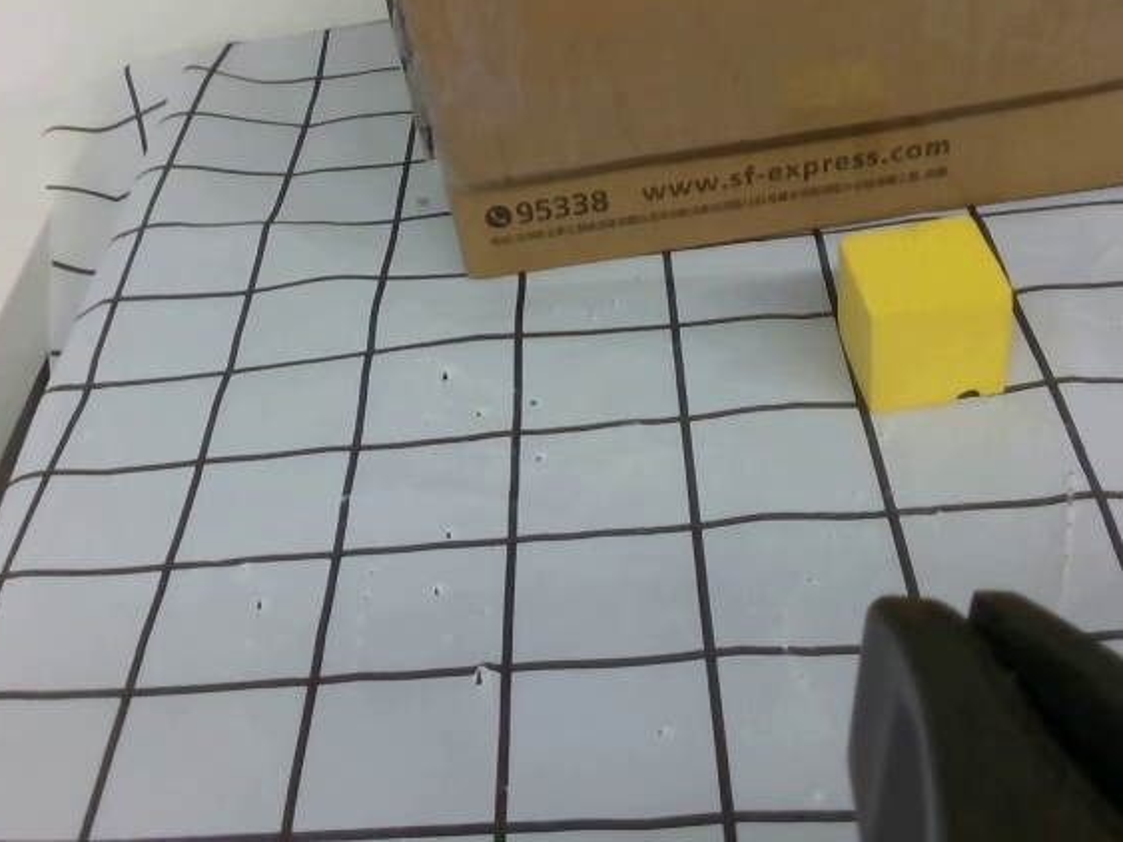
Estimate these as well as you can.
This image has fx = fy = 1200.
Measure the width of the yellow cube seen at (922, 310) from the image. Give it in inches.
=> Approx. 1.9 in
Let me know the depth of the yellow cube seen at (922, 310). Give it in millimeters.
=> Approx. 303 mm
